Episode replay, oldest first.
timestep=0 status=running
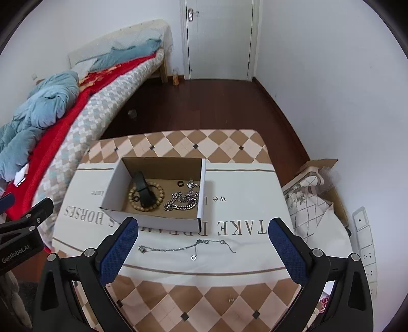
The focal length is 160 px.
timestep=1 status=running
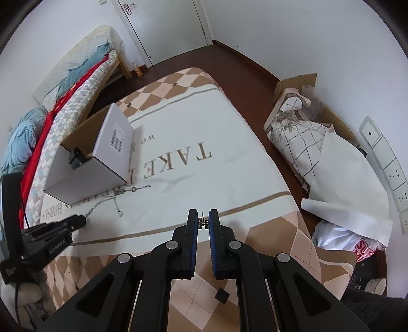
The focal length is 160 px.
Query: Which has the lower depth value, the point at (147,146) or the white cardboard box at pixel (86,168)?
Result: the white cardboard box at pixel (86,168)
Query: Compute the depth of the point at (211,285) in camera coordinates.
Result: Approximately 12.4 cm.
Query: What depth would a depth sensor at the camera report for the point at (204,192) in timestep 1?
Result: About 17.4 cm.
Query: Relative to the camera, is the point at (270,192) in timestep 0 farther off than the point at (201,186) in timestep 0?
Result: Yep
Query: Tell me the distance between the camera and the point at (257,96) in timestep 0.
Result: It's roughly 154.6 cm from the lens.
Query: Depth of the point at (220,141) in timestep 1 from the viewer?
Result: About 20.1 cm from the camera.
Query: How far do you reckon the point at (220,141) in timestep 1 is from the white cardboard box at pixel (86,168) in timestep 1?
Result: I'd say 17.9 cm.
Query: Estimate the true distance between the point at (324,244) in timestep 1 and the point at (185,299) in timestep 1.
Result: It's about 49.4 cm.
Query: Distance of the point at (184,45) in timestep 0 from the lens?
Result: 145.5 cm from the camera.
